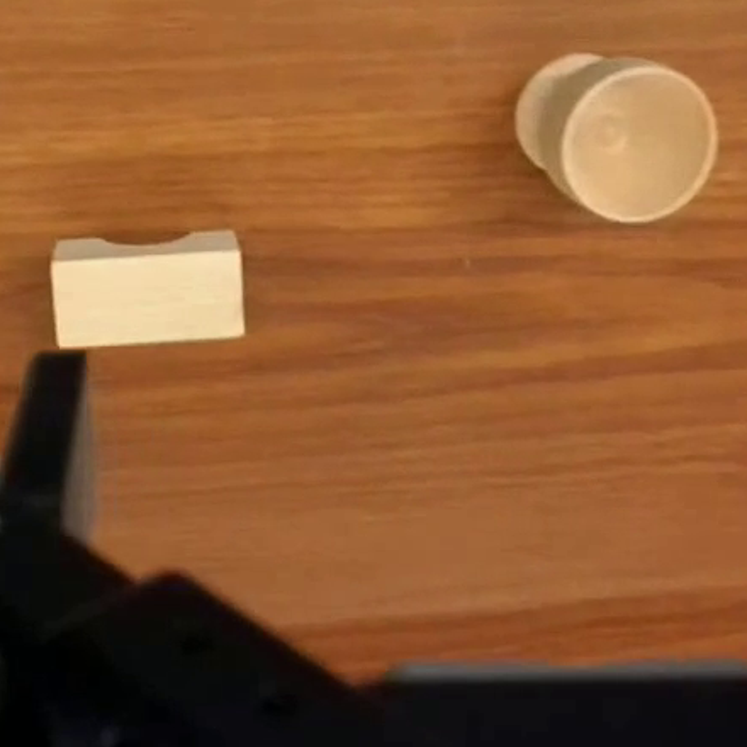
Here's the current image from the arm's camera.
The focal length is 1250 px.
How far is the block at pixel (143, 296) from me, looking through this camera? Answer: ~39.0cm
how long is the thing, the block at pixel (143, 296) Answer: ~5.9cm
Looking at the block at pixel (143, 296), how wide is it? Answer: ~3.2cm
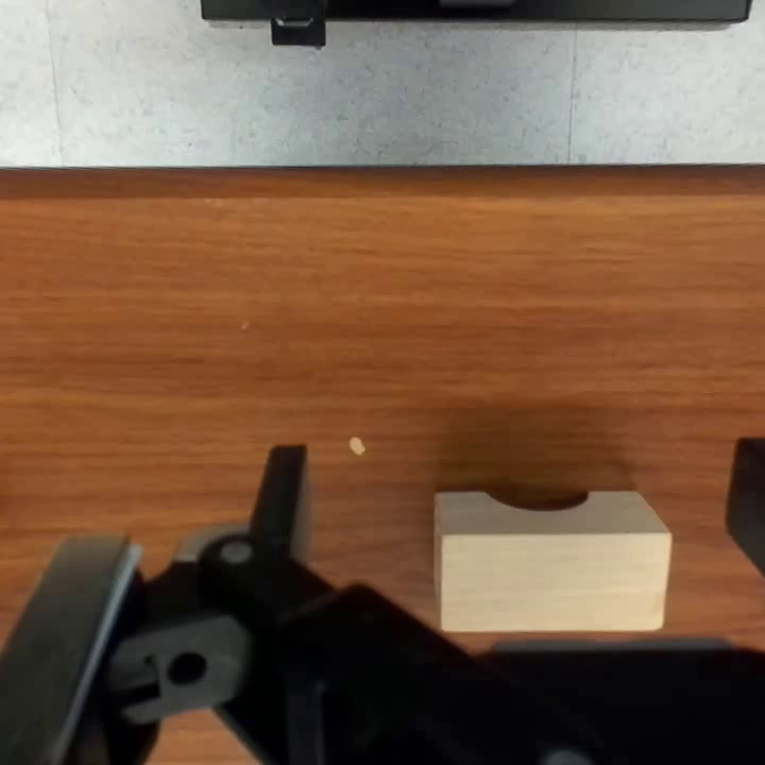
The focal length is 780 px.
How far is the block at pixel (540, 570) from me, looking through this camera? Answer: ~19.8cm
